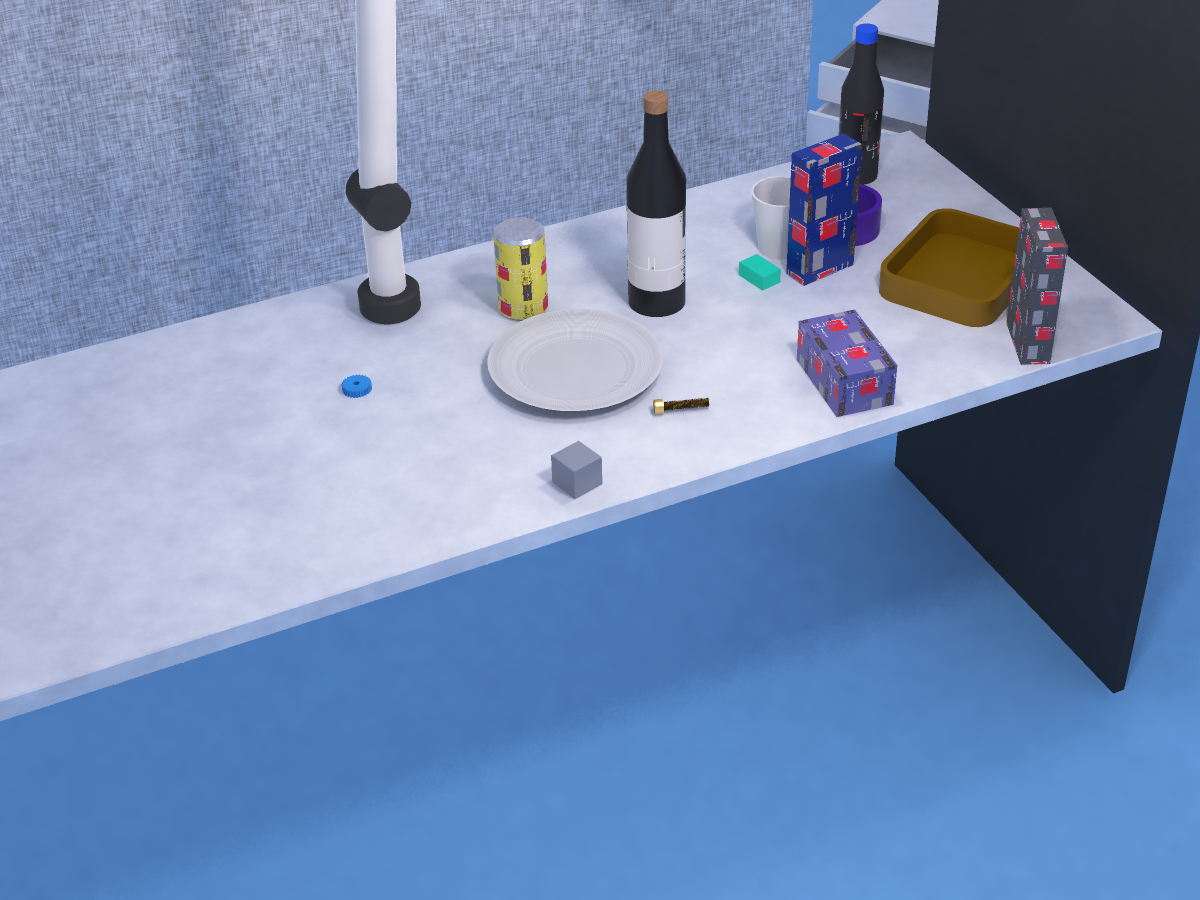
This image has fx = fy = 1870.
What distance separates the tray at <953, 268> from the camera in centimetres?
251 cm.

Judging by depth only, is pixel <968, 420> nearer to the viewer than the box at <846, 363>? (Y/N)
N.

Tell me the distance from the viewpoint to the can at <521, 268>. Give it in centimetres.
239 cm.

